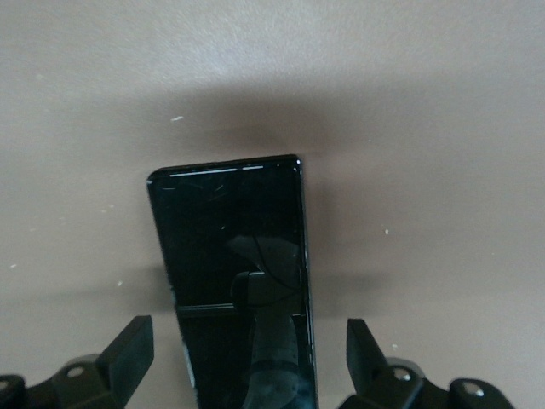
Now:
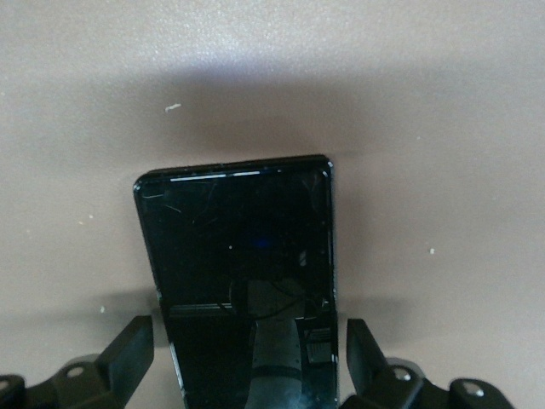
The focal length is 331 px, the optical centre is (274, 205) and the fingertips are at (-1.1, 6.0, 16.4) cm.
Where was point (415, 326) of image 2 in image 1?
[385, 300]
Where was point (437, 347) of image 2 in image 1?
[406, 319]
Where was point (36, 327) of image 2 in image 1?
[64, 300]
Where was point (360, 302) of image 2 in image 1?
[333, 277]
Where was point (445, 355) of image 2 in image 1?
[416, 327]
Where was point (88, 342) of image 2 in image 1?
[108, 312]
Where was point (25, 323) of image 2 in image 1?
[55, 296]
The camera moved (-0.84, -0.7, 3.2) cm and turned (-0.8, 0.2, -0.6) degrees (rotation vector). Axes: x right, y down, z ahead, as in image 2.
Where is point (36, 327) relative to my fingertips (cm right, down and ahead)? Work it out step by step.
In image 1: (64, 300)
Lens distortion: small
With the camera's turn undone = (64, 300) rotated by (0.8, -0.2, 0.6) degrees = (62, 293)
Disparity in y = 293 - 327 = -34 px
Pixels from centre = 293 - 205 = 88 px
Depth = (focal length * move down - pixels from centre * move ahead) / disparity = (331 * (-0.7) - 88 * 3.2) / (-34) = (-231.7 - 281.6) / (-34) = -513.3 / (-34) = 15.1 cm
Right of the camera = (x - centre x) * depth / focal length = (36 - 274) * 15.1 / 331 = -10.9 cm
Down from the camera = (y - centre y) * depth / focal length = (327 - 205) * 15.1 / 331 = 5.6 cm
From the fingertips = (right, down, depth) - fingertips = (-10.9, 5.6, 15.1) - (-1.1, 6.0, 16.4) = (-9.8, -0.4, -1.3) cm
Between the fingers? no
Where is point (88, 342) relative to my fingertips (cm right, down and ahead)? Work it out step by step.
In image 1: (108, 312)
Lens distortion: small
With the camera's turn undone = (108, 312) rotated by (0.8, -0.2, 0.6) degrees = (106, 305)
Disparity in y = 305 - 342 = -37 px
Pixels from centre = 305 - 205 = 100 px
Depth = (focal length * move down - pixels from centre * move ahead) / disparity = (331 * (-0.7) - 100 * 3.2) / (-37) = (-231.7 - 320) / (-37) = -551.7 / (-37) = 14.9 cm
Right of the camera = (x - centre x) * depth / focal length = (88 - 274) * 14.9 / 331 = -8.4 cm
Down from the camera = (y - centre y) * depth / focal length = (342 - 205) * 14.9 / 331 = 6.2 cm
From the fingertips = (right, down, depth) - fingertips = (-8.4, 6.2, 14.9) - (-1.1, 6.0, 16.4) = (-7.3, 0.2, -1.5) cm
Between the fingers? no
